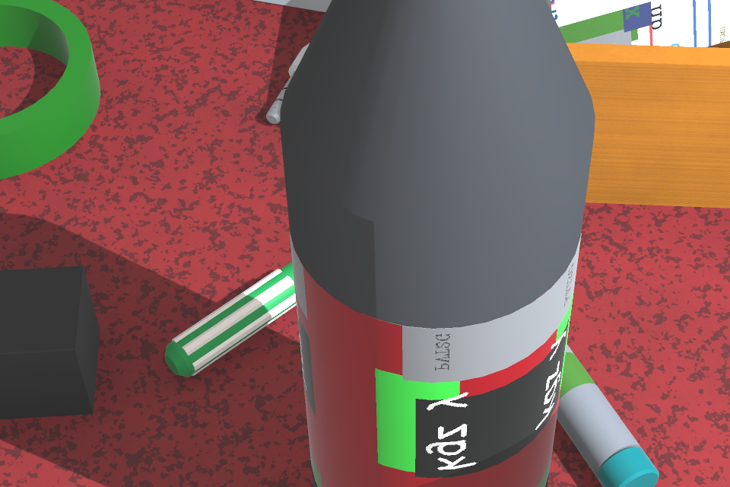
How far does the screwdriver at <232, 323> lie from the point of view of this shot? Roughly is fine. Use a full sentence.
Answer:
The z-distance from the camera to the screwdriver at <232, 323> is 53 cm.
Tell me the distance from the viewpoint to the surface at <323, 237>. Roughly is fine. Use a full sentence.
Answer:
The estimated depth of the surface at <323, 237> from the camera is 34 cm.
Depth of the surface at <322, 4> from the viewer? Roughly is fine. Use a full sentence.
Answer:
The depth at the surface at <322, 4> is 66 cm.
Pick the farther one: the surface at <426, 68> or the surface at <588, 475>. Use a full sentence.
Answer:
Of the surface at <426, 68> and the surface at <588, 475>, the one farther from the camera is the surface at <588, 475>.
